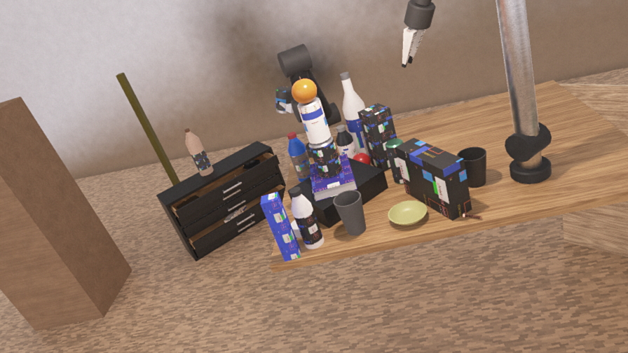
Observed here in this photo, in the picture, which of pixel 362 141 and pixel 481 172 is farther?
pixel 362 141

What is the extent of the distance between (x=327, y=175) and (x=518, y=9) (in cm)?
64.2

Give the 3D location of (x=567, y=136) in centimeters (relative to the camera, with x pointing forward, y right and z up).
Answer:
(132.2, 74.3, 11.6)

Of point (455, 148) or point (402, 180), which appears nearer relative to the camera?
point (402, 180)

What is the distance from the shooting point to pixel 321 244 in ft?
4.03

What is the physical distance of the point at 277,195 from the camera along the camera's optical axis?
3.754 feet

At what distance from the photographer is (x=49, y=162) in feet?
8.20

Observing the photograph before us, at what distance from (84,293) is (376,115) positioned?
6.791 ft

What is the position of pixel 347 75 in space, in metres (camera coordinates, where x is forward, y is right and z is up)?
(1.472, 0.111, 0.331)

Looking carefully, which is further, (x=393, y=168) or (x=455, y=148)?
(x=455, y=148)

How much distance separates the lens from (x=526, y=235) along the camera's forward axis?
2.19 meters

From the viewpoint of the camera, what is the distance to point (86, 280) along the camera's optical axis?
2.56 meters

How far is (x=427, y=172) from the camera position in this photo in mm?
1153

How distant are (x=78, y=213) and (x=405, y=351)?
1978 millimetres

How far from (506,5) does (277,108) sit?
119.8 centimetres

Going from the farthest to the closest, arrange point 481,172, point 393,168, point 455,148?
point 455,148 → point 393,168 → point 481,172

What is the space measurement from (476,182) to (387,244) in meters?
0.30

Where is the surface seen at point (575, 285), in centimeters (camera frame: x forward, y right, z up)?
(186.0, 107.8, -45.0)

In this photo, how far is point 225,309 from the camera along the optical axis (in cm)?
238.1

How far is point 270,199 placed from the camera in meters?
1.13

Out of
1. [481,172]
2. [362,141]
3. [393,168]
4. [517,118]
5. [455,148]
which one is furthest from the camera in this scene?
[362,141]

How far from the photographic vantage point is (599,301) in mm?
1763

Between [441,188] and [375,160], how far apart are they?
38.1 centimetres
